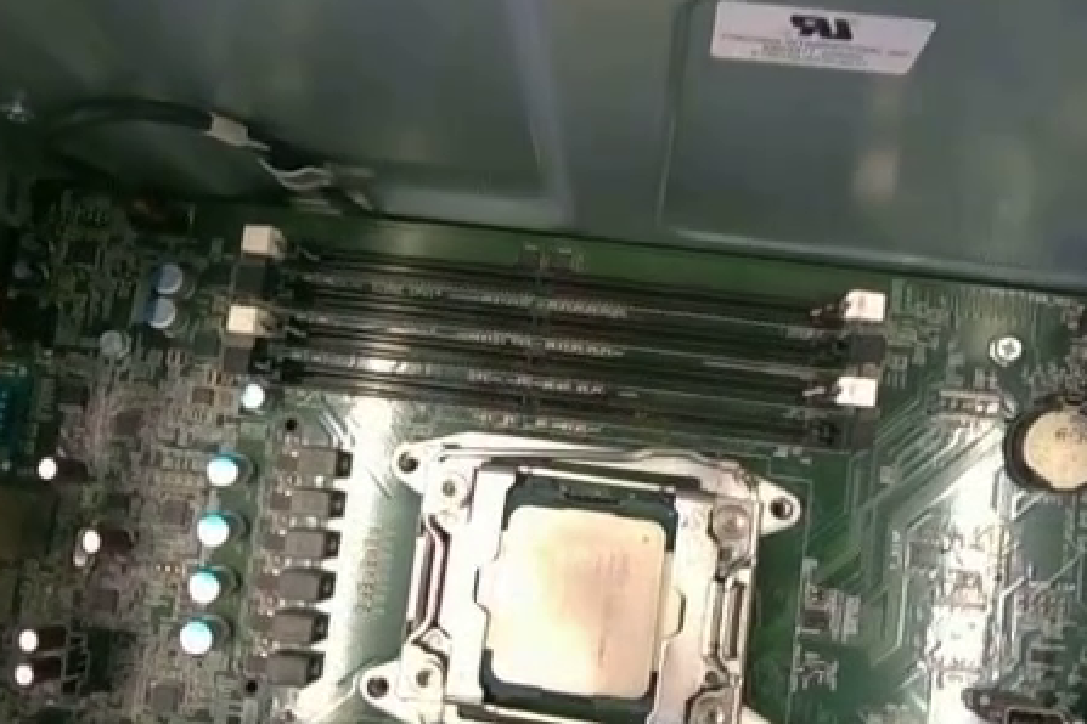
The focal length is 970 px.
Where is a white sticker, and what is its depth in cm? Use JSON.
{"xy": [810, 37], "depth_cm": 14.1}
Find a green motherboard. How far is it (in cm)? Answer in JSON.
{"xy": [956, 645], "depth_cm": 24.0}
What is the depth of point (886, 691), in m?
0.239
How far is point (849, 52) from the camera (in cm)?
14.4
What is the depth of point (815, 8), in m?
0.133
